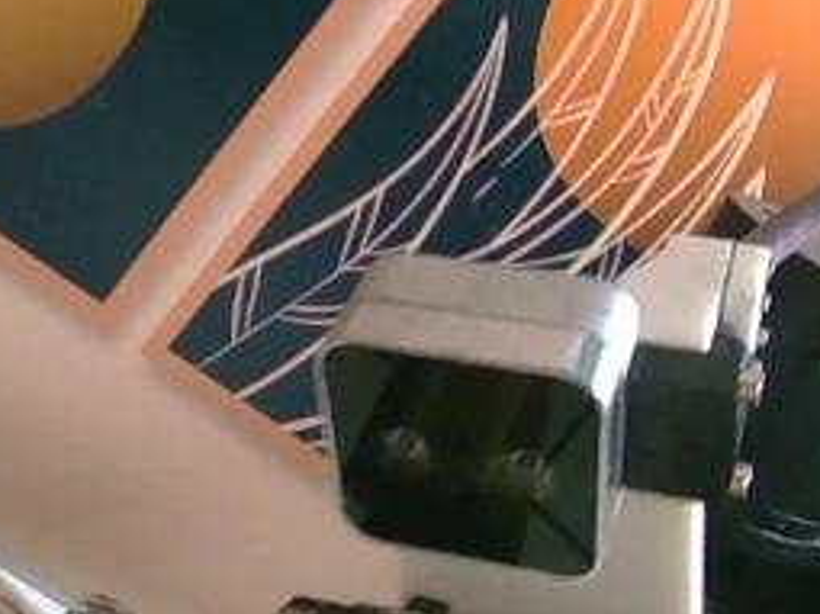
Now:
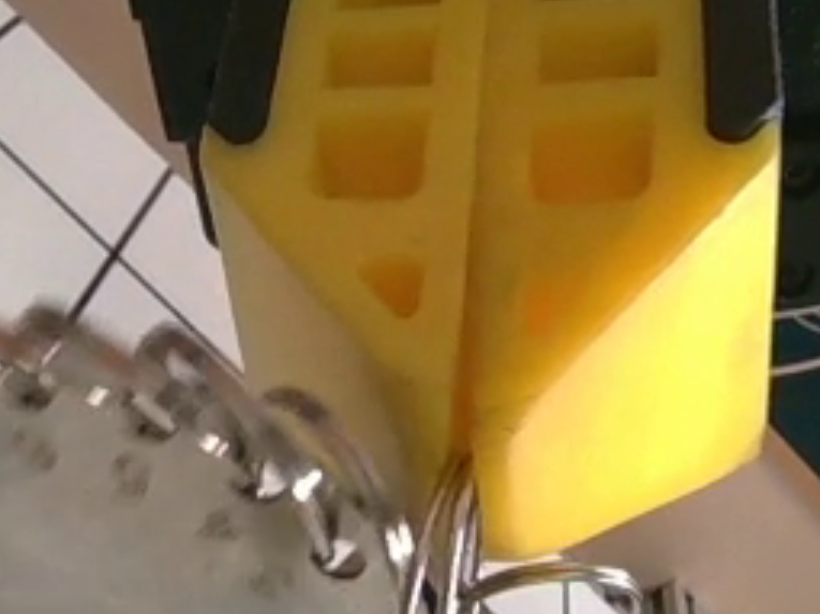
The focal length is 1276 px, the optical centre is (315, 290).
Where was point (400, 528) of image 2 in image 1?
moved
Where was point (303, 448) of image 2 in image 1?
moved
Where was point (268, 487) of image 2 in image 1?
moved
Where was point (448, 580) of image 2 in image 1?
moved
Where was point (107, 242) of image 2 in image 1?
out of view
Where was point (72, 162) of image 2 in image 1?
out of view
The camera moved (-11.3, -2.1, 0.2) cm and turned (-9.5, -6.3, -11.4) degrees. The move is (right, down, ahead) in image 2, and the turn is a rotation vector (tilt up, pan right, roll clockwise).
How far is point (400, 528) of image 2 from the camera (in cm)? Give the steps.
In image 1: it moved, so can't triangulate
Estimated depth ≈ 10.1 cm
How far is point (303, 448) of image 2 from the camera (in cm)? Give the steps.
In image 1: it moved, so can't triangulate
Estimated depth ≈ 10.2 cm
